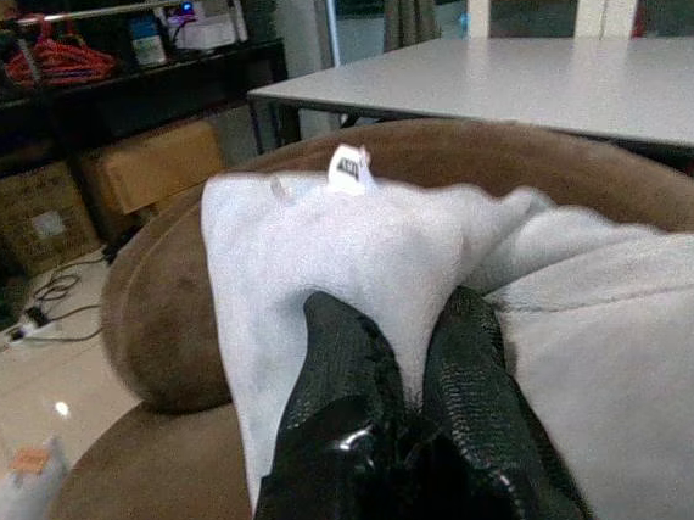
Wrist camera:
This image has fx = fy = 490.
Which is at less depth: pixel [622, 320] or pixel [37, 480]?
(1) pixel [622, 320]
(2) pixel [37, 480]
(1)
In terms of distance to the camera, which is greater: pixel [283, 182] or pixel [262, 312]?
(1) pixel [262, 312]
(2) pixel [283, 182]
(2)
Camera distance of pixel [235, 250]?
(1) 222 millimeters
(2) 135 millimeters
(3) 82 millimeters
(2)
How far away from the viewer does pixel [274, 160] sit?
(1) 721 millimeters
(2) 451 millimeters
(1)
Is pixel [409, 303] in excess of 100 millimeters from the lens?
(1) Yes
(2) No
(2)
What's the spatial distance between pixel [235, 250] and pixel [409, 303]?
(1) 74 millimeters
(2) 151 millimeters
(1)
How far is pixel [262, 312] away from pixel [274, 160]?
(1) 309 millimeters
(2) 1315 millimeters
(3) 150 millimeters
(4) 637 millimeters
(4)
